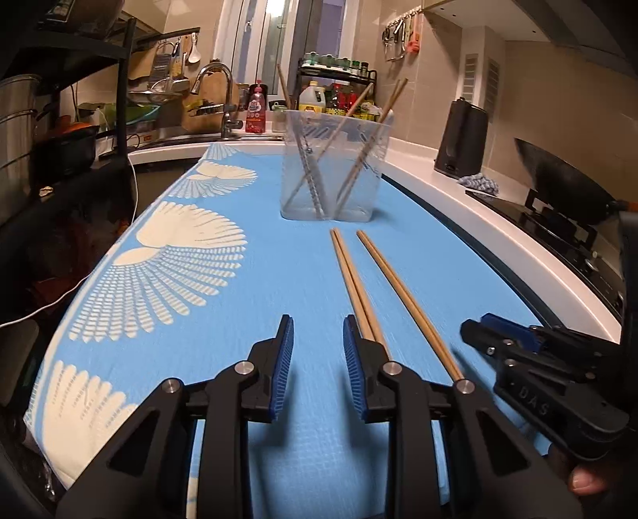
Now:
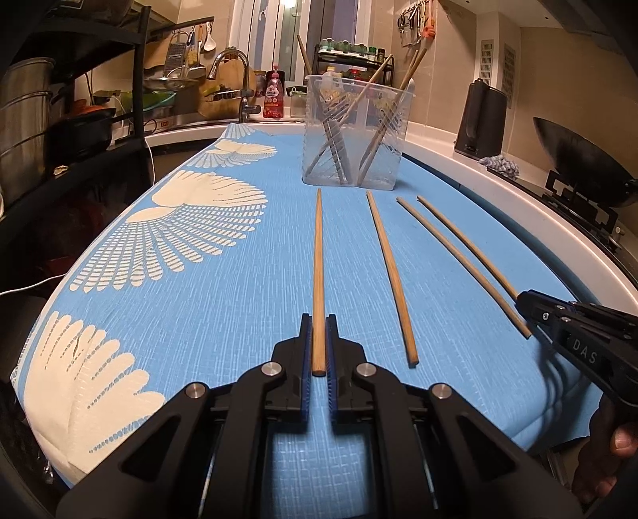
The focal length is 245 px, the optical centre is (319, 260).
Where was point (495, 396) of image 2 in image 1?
hidden
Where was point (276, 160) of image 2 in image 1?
[256, 187]
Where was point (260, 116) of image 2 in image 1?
[242, 131]
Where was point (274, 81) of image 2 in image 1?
[257, 95]
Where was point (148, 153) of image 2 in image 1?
[131, 172]
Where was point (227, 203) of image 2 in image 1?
[208, 243]
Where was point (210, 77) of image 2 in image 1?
[194, 91]
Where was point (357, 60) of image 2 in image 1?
[340, 74]
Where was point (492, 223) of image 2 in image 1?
[467, 253]
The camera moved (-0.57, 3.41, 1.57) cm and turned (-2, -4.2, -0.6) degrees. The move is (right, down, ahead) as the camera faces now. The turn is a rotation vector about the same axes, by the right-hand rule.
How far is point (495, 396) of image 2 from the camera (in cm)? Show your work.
Same point in image 1: hidden, so can't triangulate
Depth: about 8.9 cm
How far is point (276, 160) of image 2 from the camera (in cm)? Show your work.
Same point in image 1: (256, 187)
Lens distortion: too large to triangulate
Depth: about 42.6 cm
